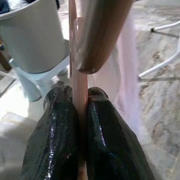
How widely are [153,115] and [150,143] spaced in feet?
0.47

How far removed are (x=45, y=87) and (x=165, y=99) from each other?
0.58 metres

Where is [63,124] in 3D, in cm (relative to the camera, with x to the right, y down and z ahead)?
(-0.9, 1.1, 6.4)

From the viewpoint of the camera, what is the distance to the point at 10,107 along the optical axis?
1141 millimetres

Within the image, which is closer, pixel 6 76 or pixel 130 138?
pixel 130 138

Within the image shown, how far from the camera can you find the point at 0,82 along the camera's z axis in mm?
1315

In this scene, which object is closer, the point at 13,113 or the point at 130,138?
the point at 130,138

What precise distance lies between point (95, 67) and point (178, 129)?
0.90m

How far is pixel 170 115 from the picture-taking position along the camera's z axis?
2.971 ft

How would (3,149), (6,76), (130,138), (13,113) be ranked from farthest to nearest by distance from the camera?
(6,76), (13,113), (3,149), (130,138)

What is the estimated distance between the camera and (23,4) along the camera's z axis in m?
0.64

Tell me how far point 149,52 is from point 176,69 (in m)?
0.21

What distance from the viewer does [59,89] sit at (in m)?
0.09

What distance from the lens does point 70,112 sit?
0.07 metres

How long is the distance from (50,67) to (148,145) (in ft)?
1.81

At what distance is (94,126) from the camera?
0.213 feet

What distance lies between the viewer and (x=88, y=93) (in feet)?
0.26

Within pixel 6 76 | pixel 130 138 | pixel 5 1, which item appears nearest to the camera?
pixel 130 138

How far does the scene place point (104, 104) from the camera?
0.07m

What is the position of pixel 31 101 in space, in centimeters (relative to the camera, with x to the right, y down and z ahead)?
(-35.2, 7.1, 113.2)

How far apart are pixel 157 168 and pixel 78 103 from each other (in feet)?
2.64

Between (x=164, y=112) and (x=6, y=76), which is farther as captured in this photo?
(x=6, y=76)

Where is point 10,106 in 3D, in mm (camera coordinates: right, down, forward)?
(-493, 102, 1143)
